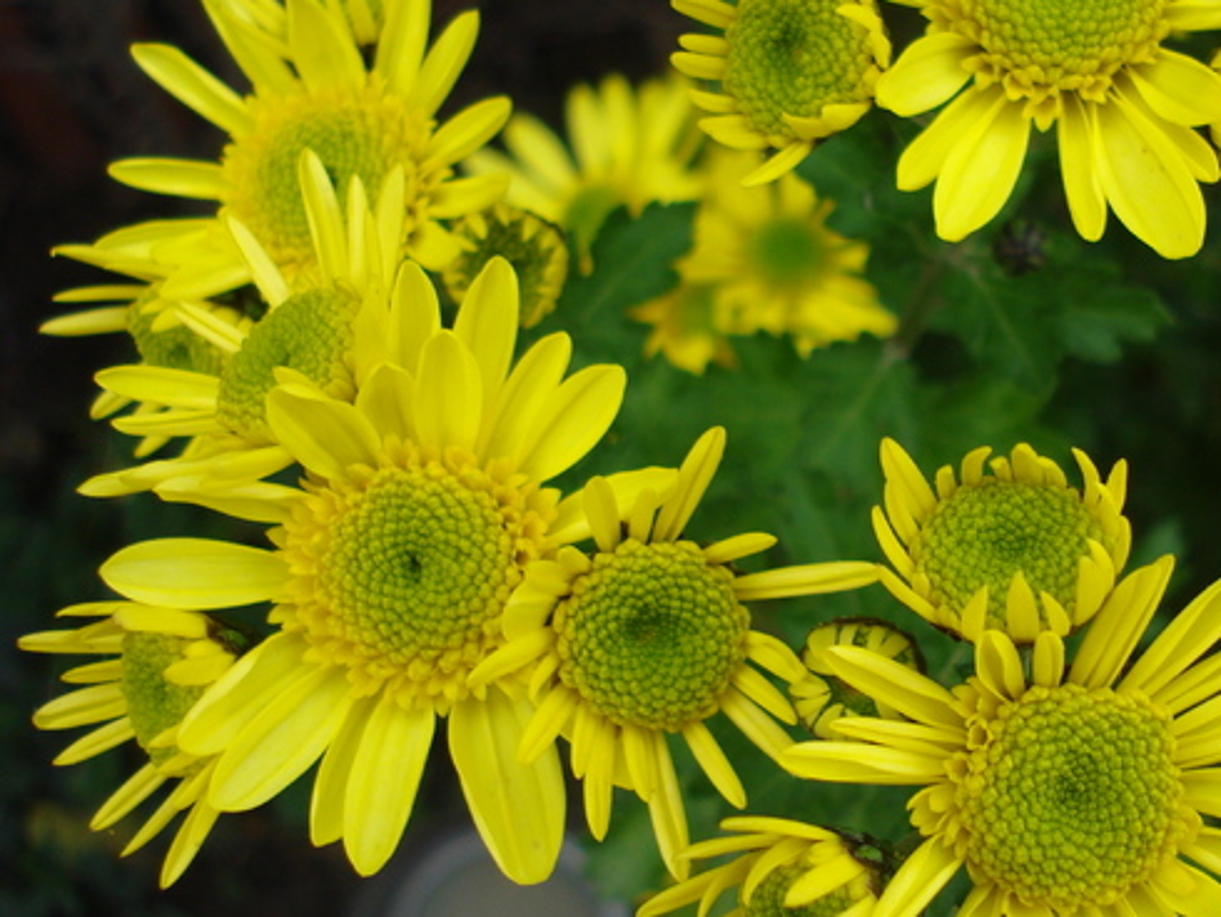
**How far off is the daisy-like flower at (397, 581) from whoever took this picture?**
15.5 centimeters

**How far off is the green pollen center at (1070, 798) from whoever took this picture?**
15.2 centimeters

**How far off is the flower center disc florets at (412, 566) from whoever took this picture?**
15.5 centimeters

**How far off is the flower head at (654, 649) from whoever took this picture?**
15.3 centimeters

**How far off is the point at (1207, 850) from whoever took this picture?**
15.5 centimeters

**How far off is the point at (392, 459) from whoever took this picture?**
15.6 centimeters

**Say the depth of the point at (786, 850).**
14.9 centimeters

